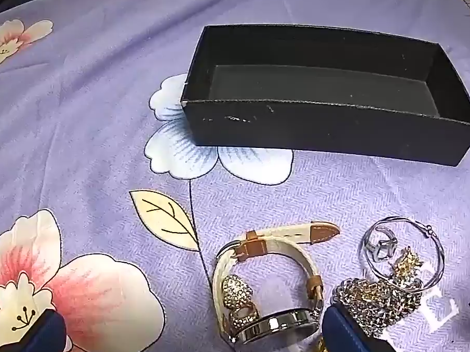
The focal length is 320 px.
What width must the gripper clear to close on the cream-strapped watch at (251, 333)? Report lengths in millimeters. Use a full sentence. The estimated width of the cream-strapped watch at (251, 333) is 54 mm.
